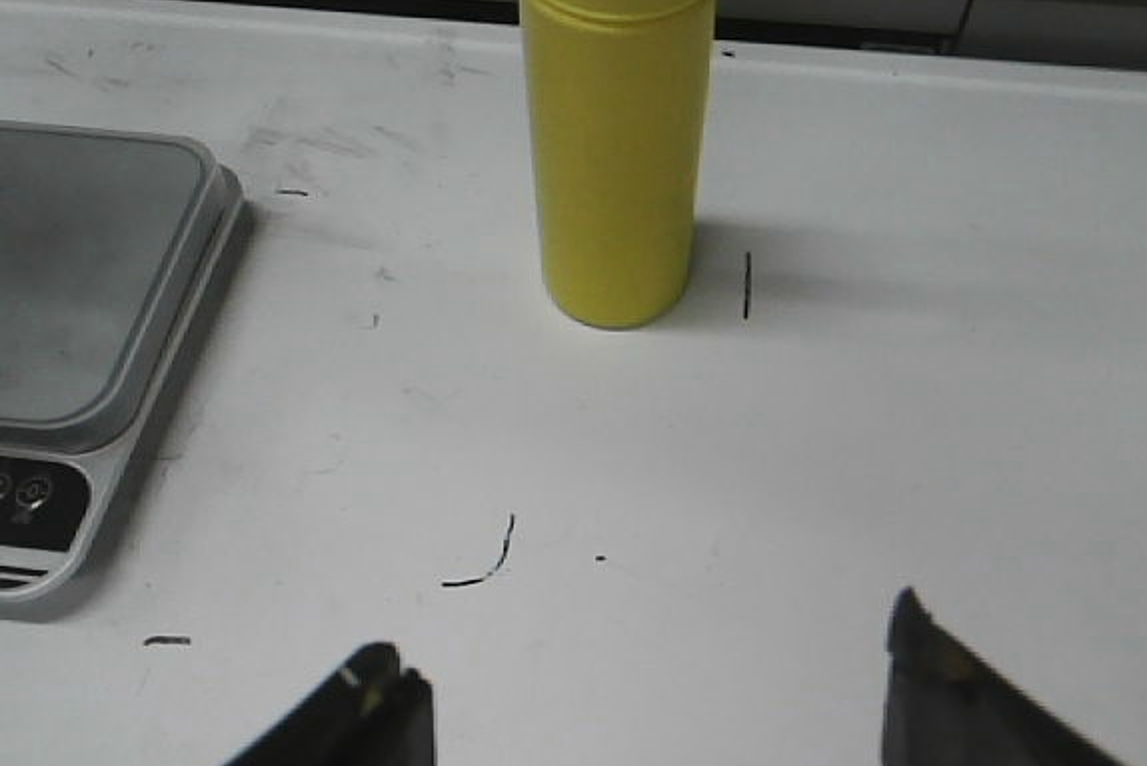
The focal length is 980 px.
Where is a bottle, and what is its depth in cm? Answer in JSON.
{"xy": [614, 49], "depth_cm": 28.6}
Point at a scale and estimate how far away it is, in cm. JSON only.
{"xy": [122, 225], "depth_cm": 38.3}
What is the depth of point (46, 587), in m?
0.321
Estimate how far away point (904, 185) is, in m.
0.464
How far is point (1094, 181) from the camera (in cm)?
46.8
